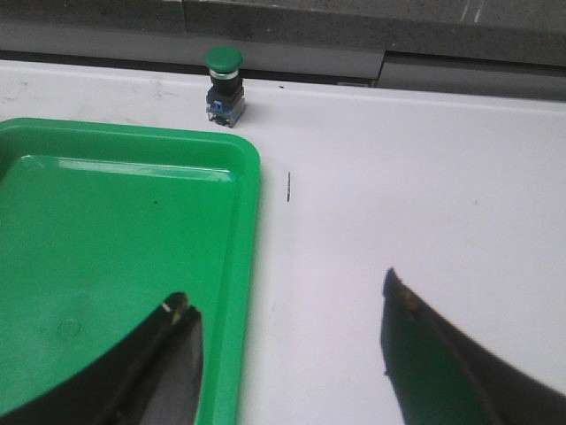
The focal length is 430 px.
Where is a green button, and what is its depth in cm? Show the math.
Location: (223, 59)
Edges: (205, 59), (242, 59)
Size in the image = 242 - 205 = 37 px
Actual size ≈ 3.6 cm
Depth = focal length * actual size / size in the image = 430 * 3.6 / 37 = 41.8 cm
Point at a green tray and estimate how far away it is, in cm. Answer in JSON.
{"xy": [122, 216], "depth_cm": 39.1}
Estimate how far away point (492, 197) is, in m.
0.438
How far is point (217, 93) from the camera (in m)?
0.446
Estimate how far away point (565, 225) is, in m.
0.422
